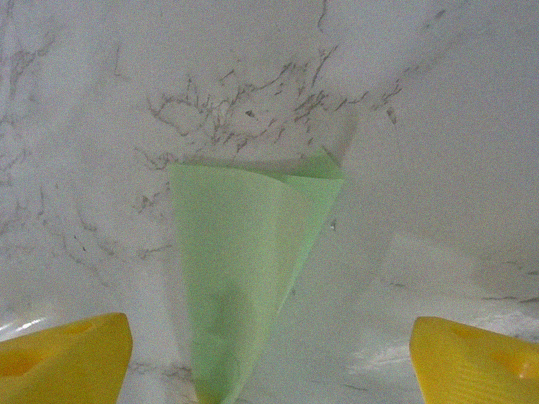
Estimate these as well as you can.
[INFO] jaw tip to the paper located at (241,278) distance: 65 mm
